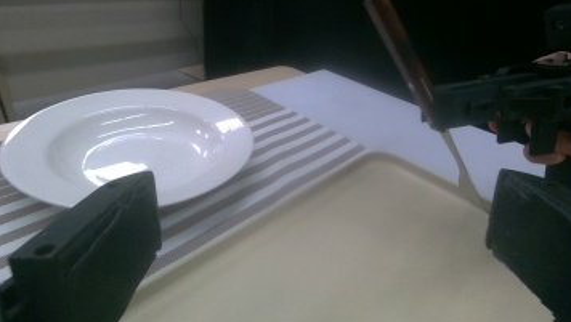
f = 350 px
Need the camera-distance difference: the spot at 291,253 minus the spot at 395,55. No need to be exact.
60 millimeters
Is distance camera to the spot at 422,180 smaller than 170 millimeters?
no
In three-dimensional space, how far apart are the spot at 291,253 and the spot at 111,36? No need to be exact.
1511 millimeters
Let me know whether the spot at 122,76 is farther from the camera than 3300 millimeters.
no
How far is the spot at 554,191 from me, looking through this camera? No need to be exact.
75 millimeters
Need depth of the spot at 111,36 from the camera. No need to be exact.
1452 millimeters
